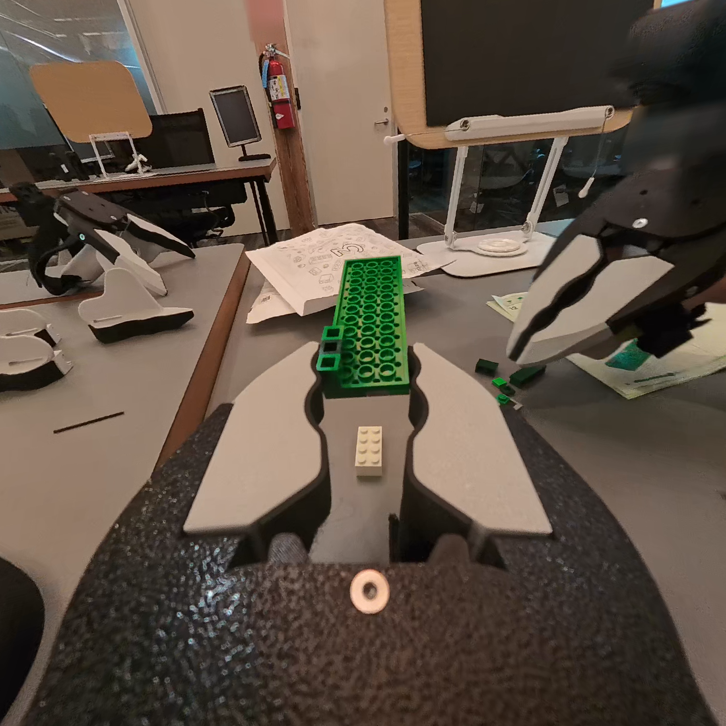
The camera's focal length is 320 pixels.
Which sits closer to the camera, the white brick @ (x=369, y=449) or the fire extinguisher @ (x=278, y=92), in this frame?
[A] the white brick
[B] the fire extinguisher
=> A
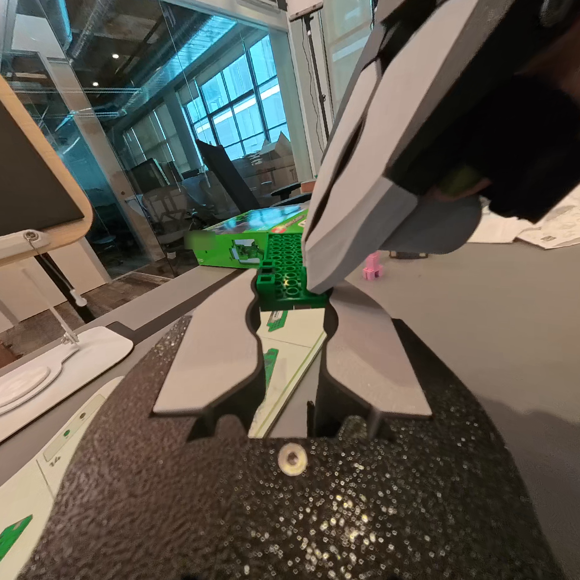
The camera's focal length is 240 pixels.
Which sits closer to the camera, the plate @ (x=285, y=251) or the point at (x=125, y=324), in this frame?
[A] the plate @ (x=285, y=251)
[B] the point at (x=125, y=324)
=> A
